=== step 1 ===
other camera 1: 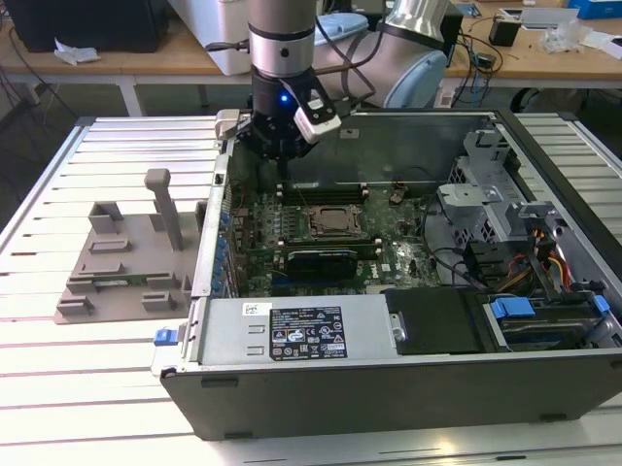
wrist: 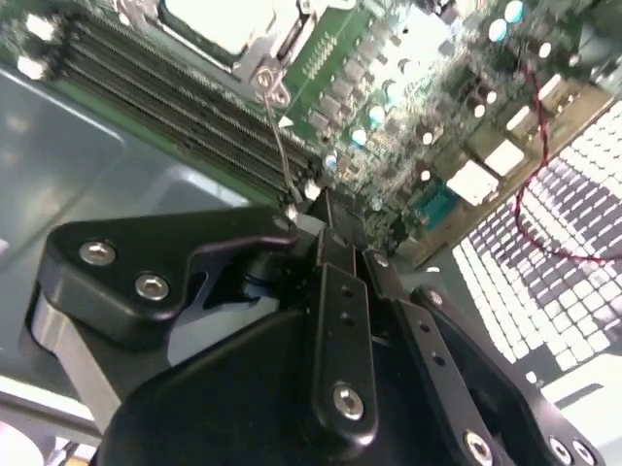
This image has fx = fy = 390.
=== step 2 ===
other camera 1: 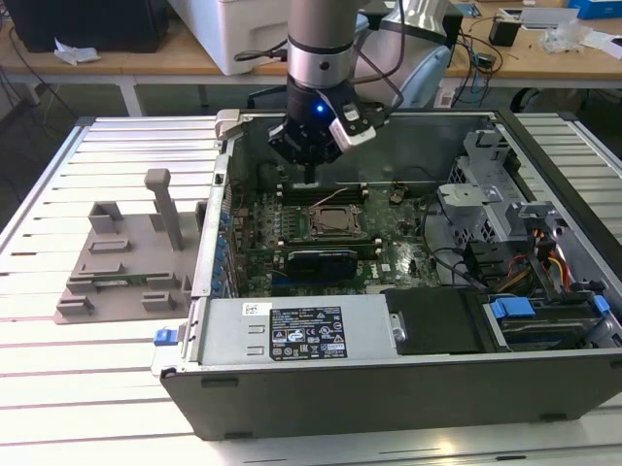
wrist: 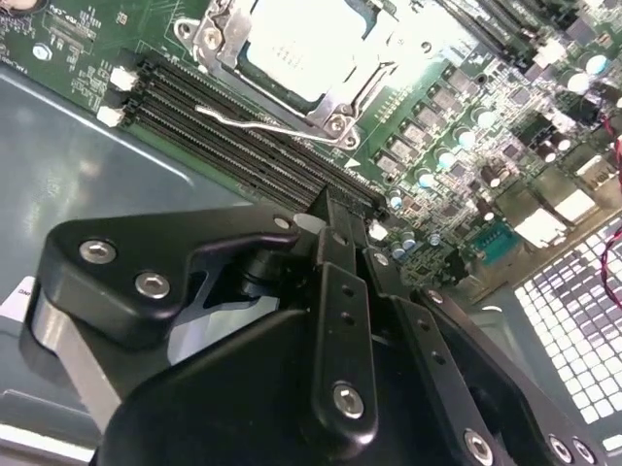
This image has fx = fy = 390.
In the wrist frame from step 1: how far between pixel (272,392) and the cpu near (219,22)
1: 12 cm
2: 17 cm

2

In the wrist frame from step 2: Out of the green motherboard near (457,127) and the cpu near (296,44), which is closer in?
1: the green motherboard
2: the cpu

2

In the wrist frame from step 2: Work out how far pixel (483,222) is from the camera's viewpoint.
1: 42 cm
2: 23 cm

2

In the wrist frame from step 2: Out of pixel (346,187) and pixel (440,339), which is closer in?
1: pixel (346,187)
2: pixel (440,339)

2

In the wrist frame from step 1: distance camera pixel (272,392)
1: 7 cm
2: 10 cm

1

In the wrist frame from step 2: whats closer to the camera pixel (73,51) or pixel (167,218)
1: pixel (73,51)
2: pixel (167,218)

2

